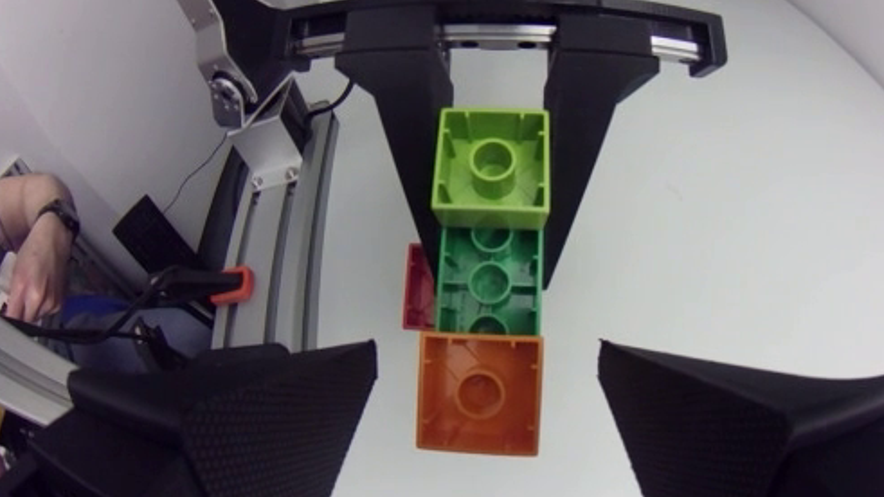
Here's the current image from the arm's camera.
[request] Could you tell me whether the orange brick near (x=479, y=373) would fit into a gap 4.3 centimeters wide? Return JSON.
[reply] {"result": true}
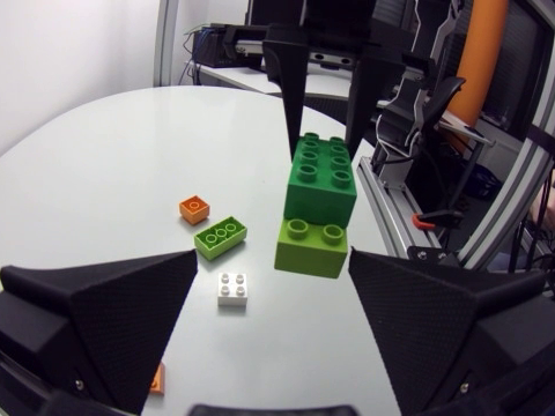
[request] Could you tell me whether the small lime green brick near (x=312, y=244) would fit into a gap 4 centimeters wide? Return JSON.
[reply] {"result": true}
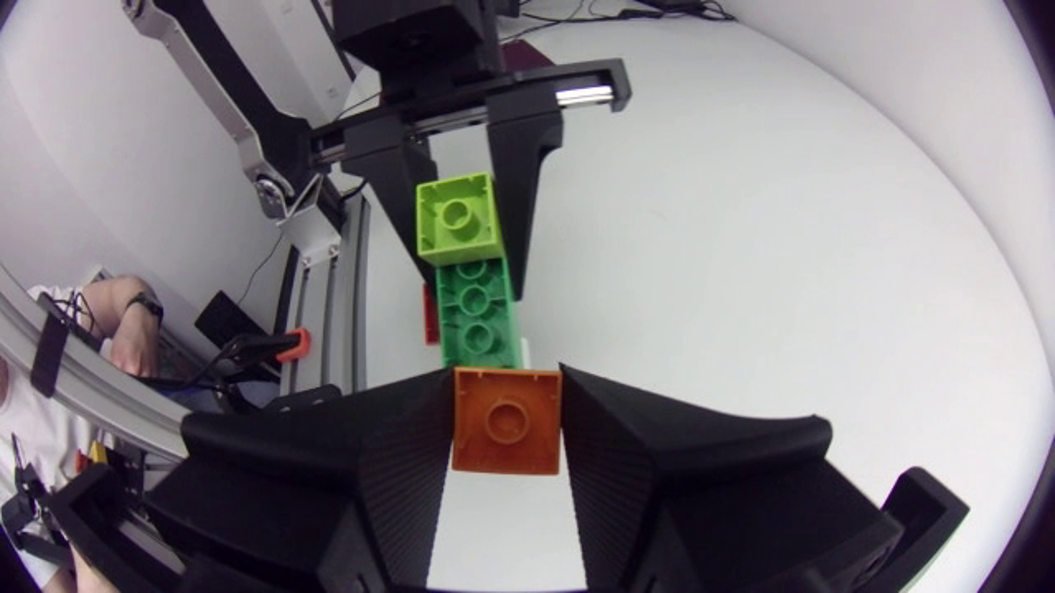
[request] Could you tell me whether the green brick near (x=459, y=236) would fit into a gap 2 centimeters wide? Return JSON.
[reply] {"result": false}
